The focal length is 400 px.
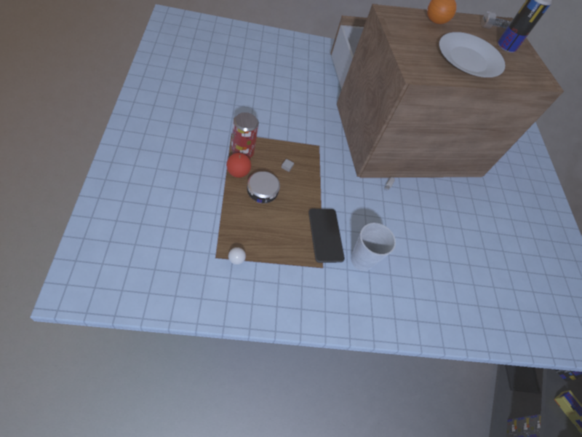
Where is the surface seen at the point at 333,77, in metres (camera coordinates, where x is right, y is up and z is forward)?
(0.147, 0.488, 1.392)

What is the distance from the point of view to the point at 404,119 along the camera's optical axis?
98.2 cm

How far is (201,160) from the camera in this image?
3.612 feet

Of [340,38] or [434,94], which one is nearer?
[434,94]

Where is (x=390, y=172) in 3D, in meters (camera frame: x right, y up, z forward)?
(0.289, 0.132, 1.171)

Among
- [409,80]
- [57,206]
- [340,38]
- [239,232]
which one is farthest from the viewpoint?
[57,206]

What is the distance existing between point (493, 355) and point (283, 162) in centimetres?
72.3

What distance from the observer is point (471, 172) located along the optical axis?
1.234m

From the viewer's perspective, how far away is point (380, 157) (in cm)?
110.1

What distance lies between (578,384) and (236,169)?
1.401 m

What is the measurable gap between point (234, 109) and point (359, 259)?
0.603 meters

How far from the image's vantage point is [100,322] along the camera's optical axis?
0.834 m

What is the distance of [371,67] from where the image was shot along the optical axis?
1.055 m

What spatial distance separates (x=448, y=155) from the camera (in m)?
1.138

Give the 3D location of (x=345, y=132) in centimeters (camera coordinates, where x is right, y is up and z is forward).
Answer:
(16.9, 26.9, 125.2)

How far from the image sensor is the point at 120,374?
4.722 feet

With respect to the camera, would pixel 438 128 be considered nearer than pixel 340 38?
Yes

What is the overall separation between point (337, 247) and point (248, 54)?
0.769m

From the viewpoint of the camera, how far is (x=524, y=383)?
1.676 metres

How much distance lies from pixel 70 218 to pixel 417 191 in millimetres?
926

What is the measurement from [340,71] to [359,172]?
1.343 feet

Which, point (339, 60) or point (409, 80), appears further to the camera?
point (339, 60)

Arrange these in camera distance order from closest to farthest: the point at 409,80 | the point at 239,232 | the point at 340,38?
1. the point at 409,80
2. the point at 239,232
3. the point at 340,38
